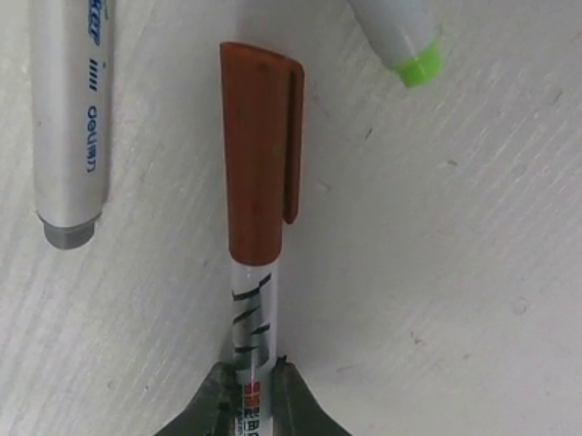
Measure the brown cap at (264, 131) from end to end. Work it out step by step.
Real size ≈ 4.1 cm
Endpoints: (261, 50), (271, 262)
Size in the image = √((271 − 261)² + (262 − 50)²) = 212 px
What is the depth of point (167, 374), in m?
0.149
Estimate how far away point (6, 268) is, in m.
0.130
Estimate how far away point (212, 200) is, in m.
0.122
